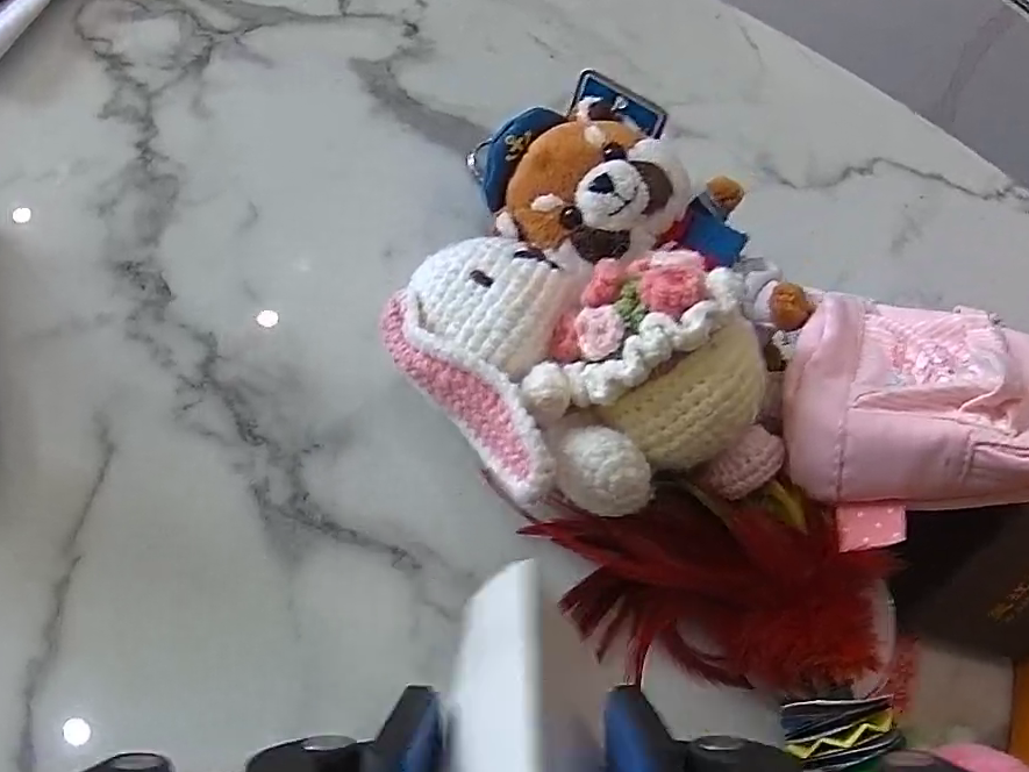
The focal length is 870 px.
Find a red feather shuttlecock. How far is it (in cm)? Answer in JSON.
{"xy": [754, 593], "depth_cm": 25.8}
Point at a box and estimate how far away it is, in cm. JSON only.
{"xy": [992, 583], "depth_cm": 28.3}
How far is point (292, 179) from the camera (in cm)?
31.5
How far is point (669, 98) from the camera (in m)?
0.419
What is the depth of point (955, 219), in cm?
47.2
